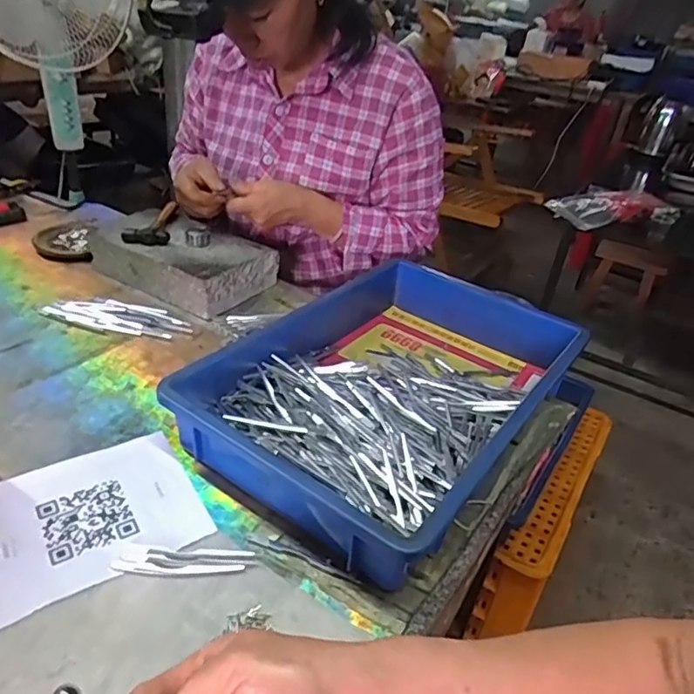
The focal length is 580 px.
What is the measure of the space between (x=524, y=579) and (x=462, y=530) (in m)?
0.37

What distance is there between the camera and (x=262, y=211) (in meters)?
0.81

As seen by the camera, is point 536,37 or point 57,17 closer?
point 57,17

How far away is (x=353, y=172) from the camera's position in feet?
2.76

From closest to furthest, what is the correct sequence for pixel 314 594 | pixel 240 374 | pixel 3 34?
1. pixel 314 594
2. pixel 240 374
3. pixel 3 34

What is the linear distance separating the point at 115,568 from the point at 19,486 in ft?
0.42

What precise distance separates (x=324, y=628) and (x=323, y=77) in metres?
0.68

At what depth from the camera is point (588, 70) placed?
1.83m

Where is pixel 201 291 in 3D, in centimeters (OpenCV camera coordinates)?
(-18.8, -7.2, 75.1)

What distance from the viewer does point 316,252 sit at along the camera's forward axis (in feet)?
3.13

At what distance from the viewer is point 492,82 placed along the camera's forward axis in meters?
2.02

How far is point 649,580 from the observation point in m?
1.08

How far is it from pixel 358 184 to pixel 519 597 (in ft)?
2.10

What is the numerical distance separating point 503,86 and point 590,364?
1.09 m

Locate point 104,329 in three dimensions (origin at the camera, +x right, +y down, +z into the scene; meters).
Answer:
(-0.301, -0.021, 0.719)

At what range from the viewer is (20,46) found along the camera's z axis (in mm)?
1118

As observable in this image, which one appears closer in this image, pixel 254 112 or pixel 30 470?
pixel 30 470

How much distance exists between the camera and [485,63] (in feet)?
6.41

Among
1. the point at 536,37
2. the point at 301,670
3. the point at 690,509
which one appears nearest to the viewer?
the point at 301,670

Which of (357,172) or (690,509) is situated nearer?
(357,172)

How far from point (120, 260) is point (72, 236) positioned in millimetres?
148

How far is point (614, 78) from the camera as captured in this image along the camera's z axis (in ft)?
5.50

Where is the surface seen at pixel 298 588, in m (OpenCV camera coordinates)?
(-0.039, 0.193, 0.462)
